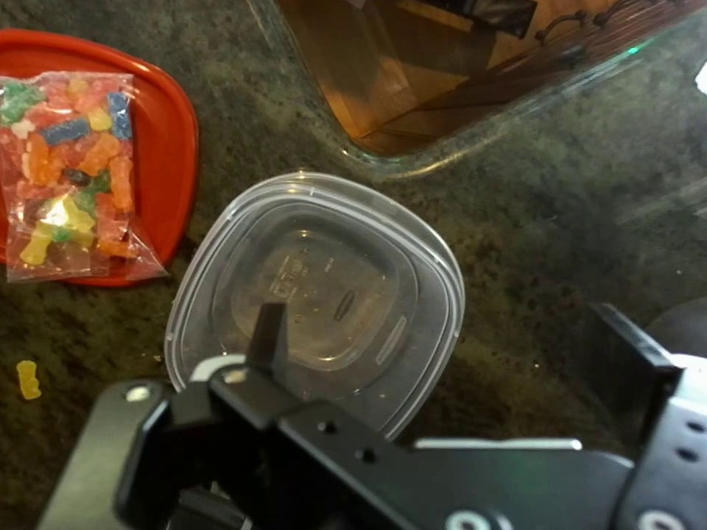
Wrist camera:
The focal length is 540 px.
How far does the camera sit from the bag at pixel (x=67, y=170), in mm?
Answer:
328 mm.
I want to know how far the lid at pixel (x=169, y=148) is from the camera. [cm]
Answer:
35.1 cm.
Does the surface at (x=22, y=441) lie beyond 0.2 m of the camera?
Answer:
Yes.
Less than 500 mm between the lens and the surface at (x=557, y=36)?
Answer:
No.
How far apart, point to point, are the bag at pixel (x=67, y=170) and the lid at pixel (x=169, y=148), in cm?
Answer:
6.3 cm.
